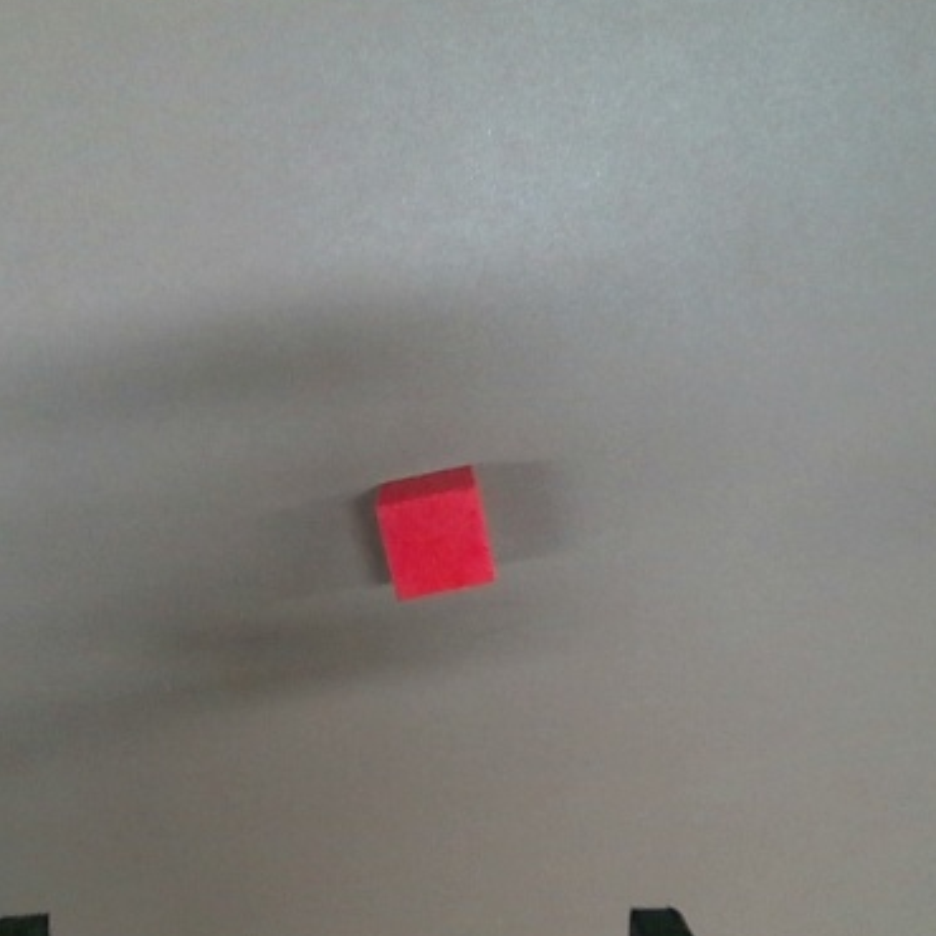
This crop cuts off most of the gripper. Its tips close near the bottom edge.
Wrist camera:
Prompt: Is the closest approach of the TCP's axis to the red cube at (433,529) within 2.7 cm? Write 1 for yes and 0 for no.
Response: 0

